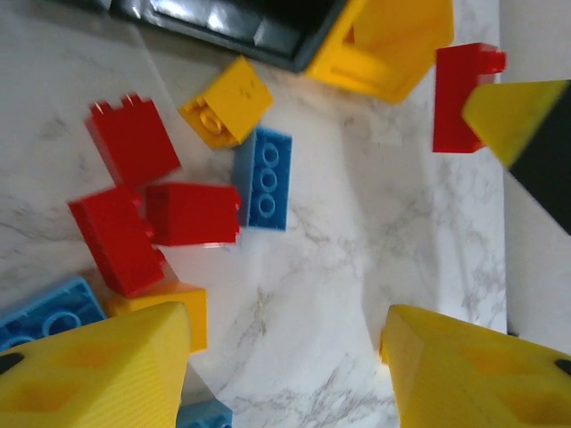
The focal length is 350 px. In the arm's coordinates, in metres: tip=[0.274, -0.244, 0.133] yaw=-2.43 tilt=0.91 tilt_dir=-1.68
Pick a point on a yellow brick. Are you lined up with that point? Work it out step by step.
Yellow brick: pixel (225, 113)
Spot straight below the gripper: (153, 282)
Gap right in the picture ~ 0.035 m
Gap up in the picture ~ 0.088 m
Picture right, in the arm's axes = (cos(yaw), sin(yaw)) = (cos(-2.43), sin(-2.43)) = (-0.757, -0.653)
Picture up, in the arm's axes = (-sin(yaw), cos(yaw)) = (0.653, -0.757)
Move = gap right * picture right + gap up * picture up = 0.035 * (-0.757, -0.653) + 0.088 * (0.653, -0.757) = (0.031, -0.089) m
Goal = tip + move = (0.274, -0.244) + (0.031, -0.089) = (0.305, -0.333) m
Length of the move = sqrt(0.031**2 + (-0.089)**2) = 0.094 m
Lined up (within 0.02 m)? 0.094 >= 0.02, so no
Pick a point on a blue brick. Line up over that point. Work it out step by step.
Blue brick: pixel (262, 160)
Spot straight below the gripper: (153, 282)
Gap right in the picture ~ 0.069 m
Gap up in the picture ~ 0.068 m
Picture right, in the arm's axes = (cos(yaw), sin(yaw)) = (cos(-2.43), sin(-2.43)) = (-0.757, -0.653)
Picture up, in the arm's axes = (-sin(yaw), cos(yaw)) = (0.653, -0.757)
Move = gap right * picture right + gap up * picture up = 0.069 * (-0.757, -0.653) + 0.068 * (0.653, -0.757) = (-0.008, -0.097) m
Goal = tip + move = (0.274, -0.244) + (-0.008, -0.097) = (0.266, -0.341) m
Length of the move = sqrt((-0.008)**2 + (-0.097)**2) = 0.097 m
Lined up already (within 0.02 m)? 0.097 >= 0.02, so no
